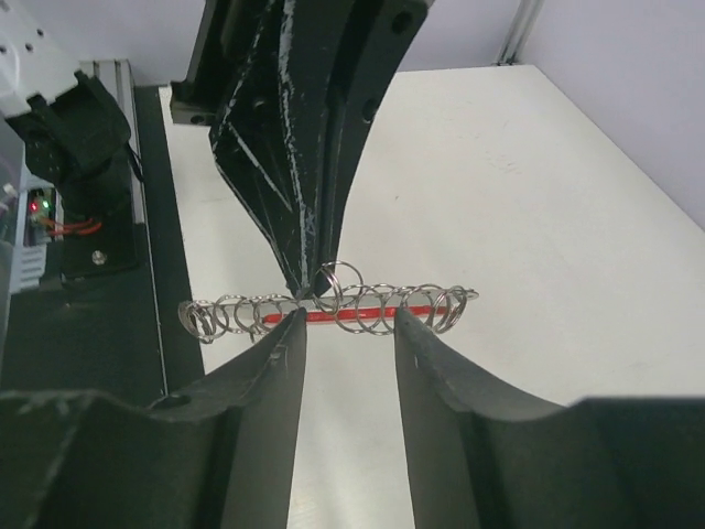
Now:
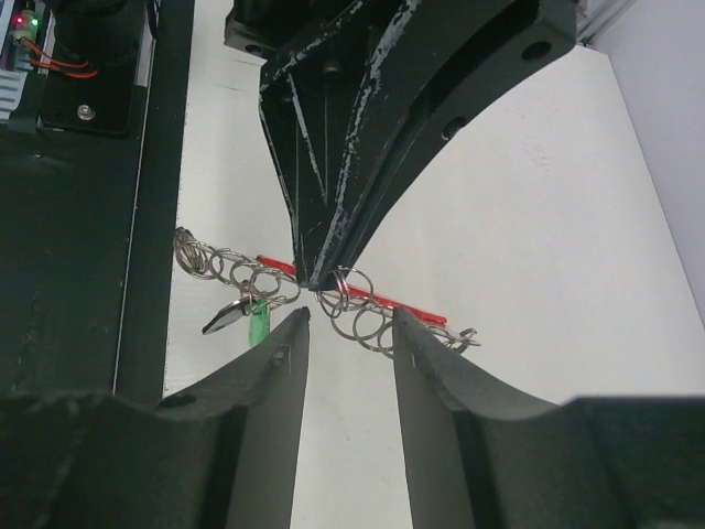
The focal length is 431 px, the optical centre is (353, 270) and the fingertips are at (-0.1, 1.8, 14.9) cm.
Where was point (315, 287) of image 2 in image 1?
[308, 290]
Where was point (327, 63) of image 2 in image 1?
[255, 100]
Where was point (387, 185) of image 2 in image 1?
[335, 175]
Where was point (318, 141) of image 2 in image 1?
[269, 166]
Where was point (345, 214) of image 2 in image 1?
[308, 209]
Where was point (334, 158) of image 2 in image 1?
[283, 168]
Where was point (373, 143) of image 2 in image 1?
[308, 139]
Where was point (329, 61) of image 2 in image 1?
[256, 98]
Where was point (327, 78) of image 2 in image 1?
[260, 115]
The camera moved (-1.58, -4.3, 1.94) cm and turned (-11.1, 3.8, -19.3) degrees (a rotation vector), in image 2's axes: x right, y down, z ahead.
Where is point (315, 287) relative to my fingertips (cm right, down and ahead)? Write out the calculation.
Same point in image 1: (308, 290)
Lens distortion: small
Without the rotation = (308, 290) rotated by (11.1, -3.8, 19.3) degrees = (289, 186)
Disparity in y = 186 - 287 = -101 px
Pixels from centre = 186 - 270 = -84 px
Depth = (focal length * move down - pixels from centre * move ahead) / disparity = (431 * (-4.3) - (-84) * 1.94) / (-101) = (-1853.3 - (-162.96)) / (-101) = -1690.34 / (-101) = 16.7 cm
Right of the camera = (x - centre x) * depth / focal length = (315 - 353) * 16.7 / 431 = -1.5 cm
Down from the camera = (y - centre y) * depth / focal length = (287 - 270) * 16.7 / 431 = 0.7 cm
From the fingertips = (right, down, depth) - fingertips = (-1.5, 0.7, 16.7) - (-0.1, 1.8, 14.9) = (-1.4, -1.1, 1.8) cm
Between the fingers? no
